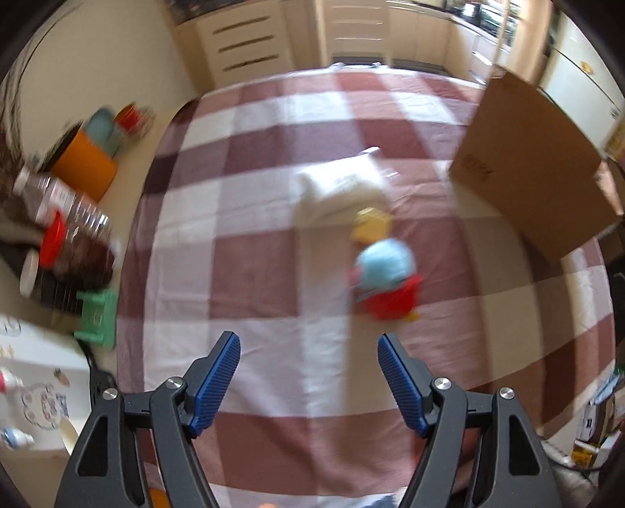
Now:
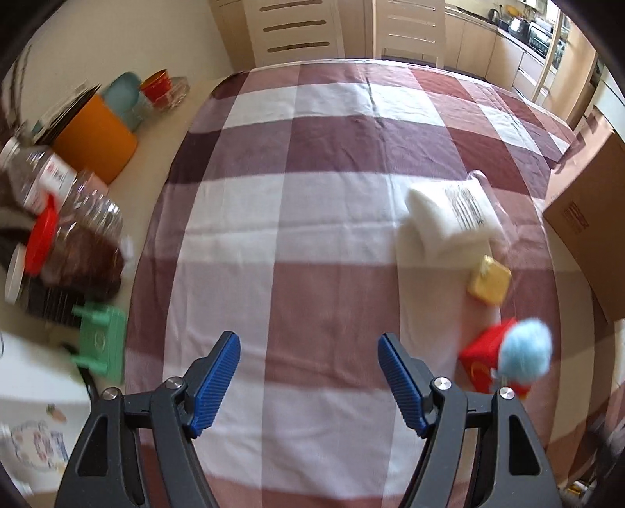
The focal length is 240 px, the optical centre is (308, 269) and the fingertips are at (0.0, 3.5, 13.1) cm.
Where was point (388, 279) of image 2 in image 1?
[288, 238]
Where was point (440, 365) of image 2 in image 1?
[334, 297]
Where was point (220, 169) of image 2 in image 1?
[178, 181]
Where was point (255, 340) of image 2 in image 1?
[201, 290]
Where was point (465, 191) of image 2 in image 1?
[347, 166]
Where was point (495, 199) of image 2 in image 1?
[386, 168]
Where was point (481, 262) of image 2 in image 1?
[358, 215]
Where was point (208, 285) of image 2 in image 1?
[172, 260]
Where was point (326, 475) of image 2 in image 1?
[257, 393]
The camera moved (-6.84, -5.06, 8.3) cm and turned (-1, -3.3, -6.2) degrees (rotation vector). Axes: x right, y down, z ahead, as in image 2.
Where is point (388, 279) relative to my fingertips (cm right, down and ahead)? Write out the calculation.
Same point in image 1: (288, 238)
Lens distortion: small
Corrected for the turn = (288, 238) rotated by (1, 3.3, 6.2) degrees = (305, 233)
Parallax in x = 305 − 388 = -83 px
Pixels from centre = 305 − 308 = -3 px
Depth = (focal length × move right − pixels from centre × move ahead) / parallax = (240 × (-6.84) − (-3) × 8.3) / (-83) = (-1641.6 − (-24.9)) / (-83) = -1616.7 / (-83) = 19.5 cm
Right of the camera ≈ 6.8 cm
Down from the camera ≈ 0.9 cm
From the fingertips = (right, down, depth) − fingertips = (6.8, 0.9, 19.5) − (0.0, 3.5, 13.1) = (6.8, -2.6, 6.4) cm
Between the fingers? no
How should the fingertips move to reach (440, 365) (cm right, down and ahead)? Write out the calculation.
Same point in image 1: (334, 297)
Lens distortion: too large to triangulate
Depth ≈ 16.3 cm
Right of the camera ≈ 10.8 cm
Down from the camera ≈ 7.8 cm
From the fingertips = (right, down, depth) − fingertips = (10.8, 7.8, 16.3) − (0.0, 3.5, 13.1) = (10.8, 4.3, 3.2) cm
Between the fingers? no
